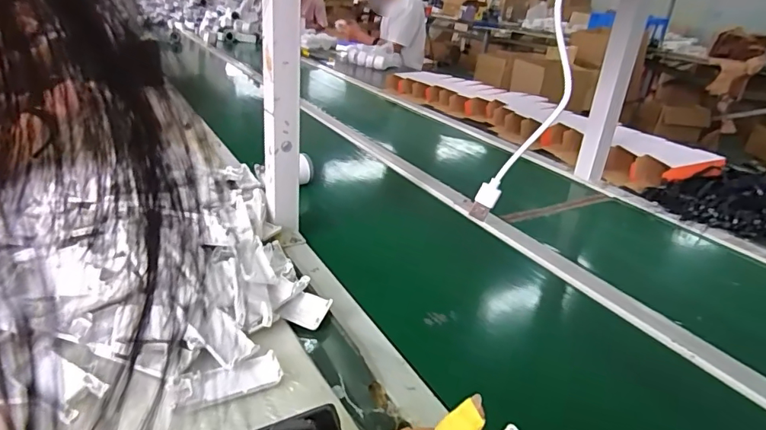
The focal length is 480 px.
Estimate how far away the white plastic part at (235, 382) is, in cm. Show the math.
Endpoints: (173, 392), (280, 364)
Actual size ≈ 10.6 cm
Apparent size = √((280 − 173)² + (392 − 364)²) = 111 px
Distance = focal length × actual size / apparent size = 480 × 10.6 / 111 = 45.8 cm
